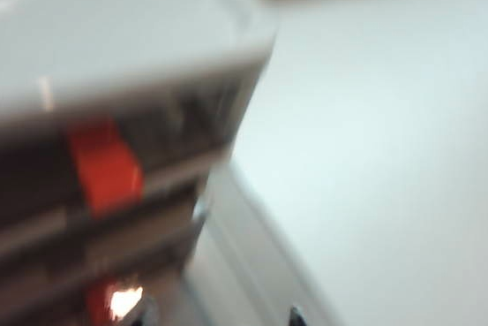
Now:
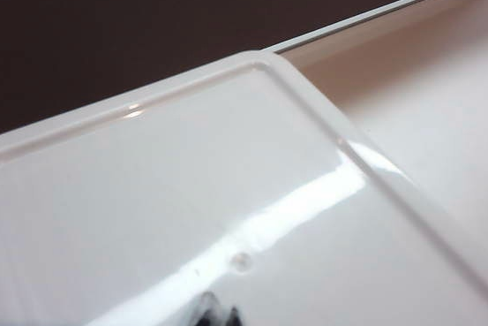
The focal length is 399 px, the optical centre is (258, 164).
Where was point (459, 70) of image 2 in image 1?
[320, 11]
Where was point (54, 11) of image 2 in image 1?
out of view
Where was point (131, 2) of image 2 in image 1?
out of view
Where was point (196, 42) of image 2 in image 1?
out of view
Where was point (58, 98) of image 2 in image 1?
out of view
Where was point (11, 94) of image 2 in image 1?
out of view
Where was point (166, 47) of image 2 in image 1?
out of view
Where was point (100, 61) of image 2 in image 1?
out of view
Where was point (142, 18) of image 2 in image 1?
out of view
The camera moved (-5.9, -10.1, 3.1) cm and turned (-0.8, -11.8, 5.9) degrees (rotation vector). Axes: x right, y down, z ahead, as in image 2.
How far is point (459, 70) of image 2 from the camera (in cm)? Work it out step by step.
Match in image 1: (320, 11)
Lens distortion: small
Without the rotation = (320, 11) rotated by (0.8, 11.8, -5.9) degrees = (391, -14)
Parallax in y = -14 − 70 = -84 px
Pixels from centre = -14 − 164 = -178 px
Depth = (focal length × move down − pixels from centre × move ahead) ÷ parallax = (399 × (-10.1) − (-178) × 3.1) ÷ (-84) = (-4029.9 − (-551.8)) ÷ (-84) = -3478.1 ÷ (-84) = 41.4 cm
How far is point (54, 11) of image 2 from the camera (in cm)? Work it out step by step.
Match in image 1: out of view, so can't triangulate
Depth ≈ 24.5 cm
